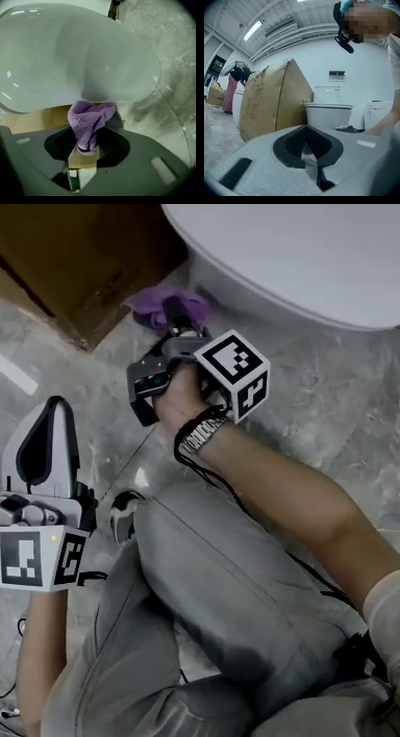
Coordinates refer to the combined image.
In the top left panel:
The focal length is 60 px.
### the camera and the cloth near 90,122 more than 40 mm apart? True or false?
True.

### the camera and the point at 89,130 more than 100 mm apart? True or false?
False.

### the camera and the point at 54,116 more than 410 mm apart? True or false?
False.

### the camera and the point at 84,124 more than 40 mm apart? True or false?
True.

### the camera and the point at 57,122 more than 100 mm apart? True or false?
True.

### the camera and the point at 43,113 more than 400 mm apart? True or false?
False.

